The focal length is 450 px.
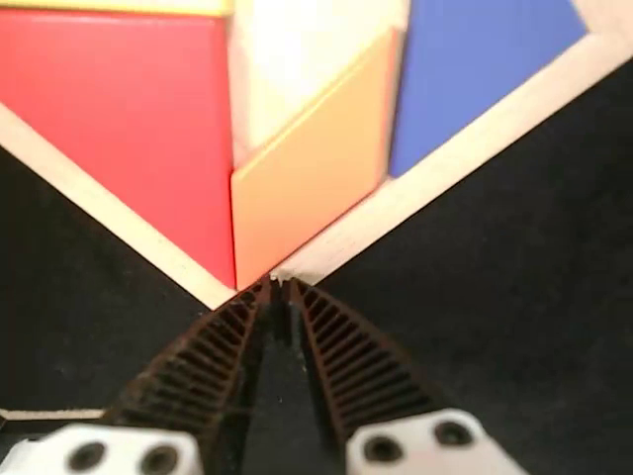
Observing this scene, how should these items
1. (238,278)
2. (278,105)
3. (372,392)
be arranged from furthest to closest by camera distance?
(238,278), (278,105), (372,392)

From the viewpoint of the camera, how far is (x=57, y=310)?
0.14 meters

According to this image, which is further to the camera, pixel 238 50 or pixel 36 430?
pixel 36 430

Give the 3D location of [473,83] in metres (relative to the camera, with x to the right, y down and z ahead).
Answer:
(0.036, -0.033, 0.100)

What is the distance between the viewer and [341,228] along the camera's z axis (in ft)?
0.39

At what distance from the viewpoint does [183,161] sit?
0.363ft

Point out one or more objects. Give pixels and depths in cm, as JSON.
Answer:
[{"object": "mid-worktop tray", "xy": [475, 130], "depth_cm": 10.5}]

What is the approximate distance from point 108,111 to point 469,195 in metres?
0.09

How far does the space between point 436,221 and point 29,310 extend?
0.419ft

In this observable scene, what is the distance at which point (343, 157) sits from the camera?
0.11 meters

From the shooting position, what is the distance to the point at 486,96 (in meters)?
0.10

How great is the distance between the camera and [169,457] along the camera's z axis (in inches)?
2.89

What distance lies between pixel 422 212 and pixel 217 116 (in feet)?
0.19

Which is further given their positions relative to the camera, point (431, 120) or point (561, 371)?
point (561, 371)

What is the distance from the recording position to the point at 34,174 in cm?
11.9

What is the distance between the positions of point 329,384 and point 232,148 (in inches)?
2.41

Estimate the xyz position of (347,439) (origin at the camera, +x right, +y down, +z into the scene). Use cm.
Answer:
(0.6, 3.5, 7.7)

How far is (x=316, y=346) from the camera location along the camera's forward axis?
9.9 cm
